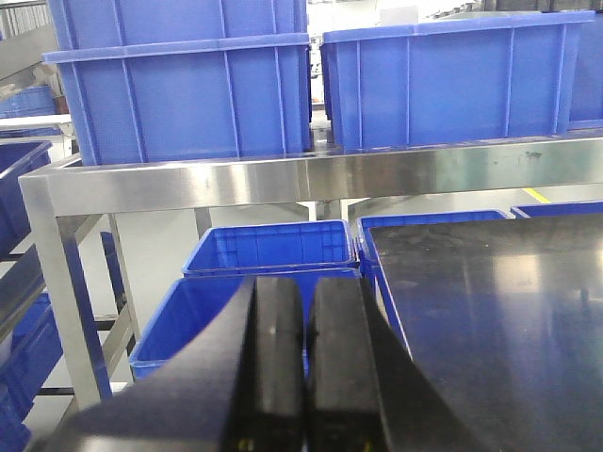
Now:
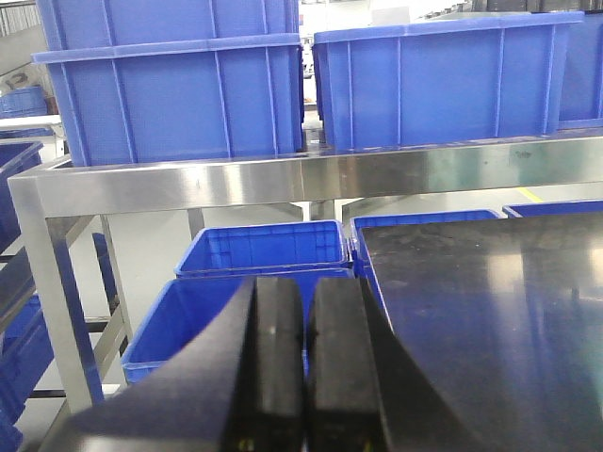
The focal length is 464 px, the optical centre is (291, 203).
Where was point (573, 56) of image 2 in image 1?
[583, 56]
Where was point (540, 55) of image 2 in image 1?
[550, 54]
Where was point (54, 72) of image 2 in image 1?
[64, 72]
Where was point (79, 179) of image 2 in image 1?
[89, 178]
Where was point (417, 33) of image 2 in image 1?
[427, 32]
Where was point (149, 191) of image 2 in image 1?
[158, 190]
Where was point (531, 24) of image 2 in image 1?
[542, 23]
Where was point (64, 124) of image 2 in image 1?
[74, 123]
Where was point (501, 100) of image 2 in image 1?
[511, 100]
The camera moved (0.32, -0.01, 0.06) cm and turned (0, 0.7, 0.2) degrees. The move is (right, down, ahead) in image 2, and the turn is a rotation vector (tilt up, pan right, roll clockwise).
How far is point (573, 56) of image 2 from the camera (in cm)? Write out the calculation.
Match in image 1: (583, 56)
Lens distortion: small
Without the rotation = (583, 56) rotated by (0, -0.7, -0.2) degrees = (575, 56)
Parallax in x = 575 - 573 = 2 px, too small to triangulate
Depth ≈ 70.9 cm
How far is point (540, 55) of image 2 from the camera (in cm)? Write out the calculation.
Match in image 1: (550, 54)
Lens distortion: small
Without the rotation = (550, 54) rotated by (0, -0.7, -0.2) degrees = (542, 54)
Parallax in x = 542 - 540 = 2 px, too small to triangulate
Depth ≈ 62.7 cm
